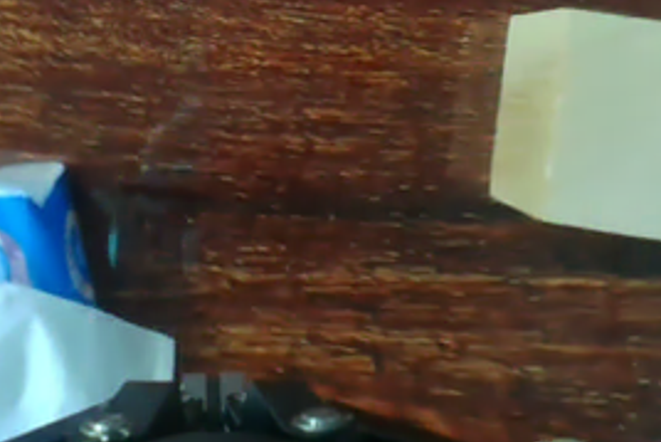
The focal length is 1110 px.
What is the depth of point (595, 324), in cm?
36.6
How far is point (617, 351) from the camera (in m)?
0.37
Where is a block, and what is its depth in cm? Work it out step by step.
Pixel: (635, 95)
Opposite edges: (618, 234), (645, 21)
Apparent size = √((645 - 618)² + (234 - 21)²) = 215 px
Real size ≈ 5.9 cm
Depth = focal length × real size / apparent size = 1110 × 5.9 / 215 = 30.5 cm
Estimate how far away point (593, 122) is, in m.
0.30
